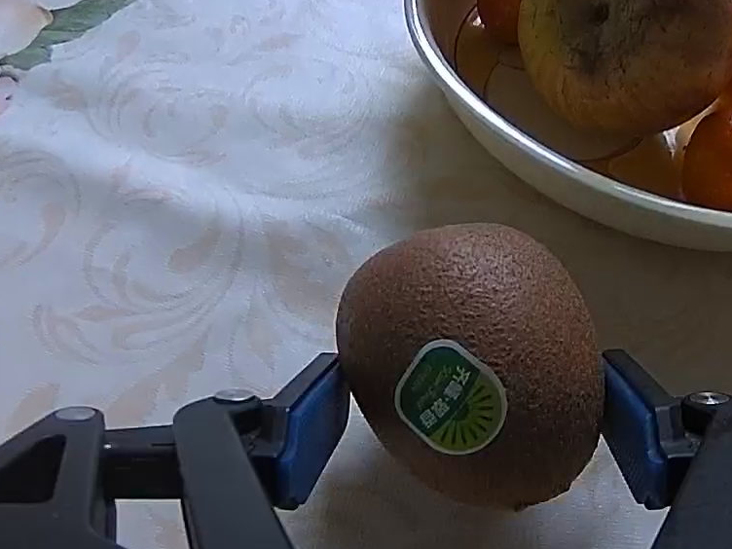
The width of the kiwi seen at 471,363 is 45mm.
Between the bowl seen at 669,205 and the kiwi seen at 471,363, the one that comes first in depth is the kiwi.
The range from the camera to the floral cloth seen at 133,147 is 223mm.
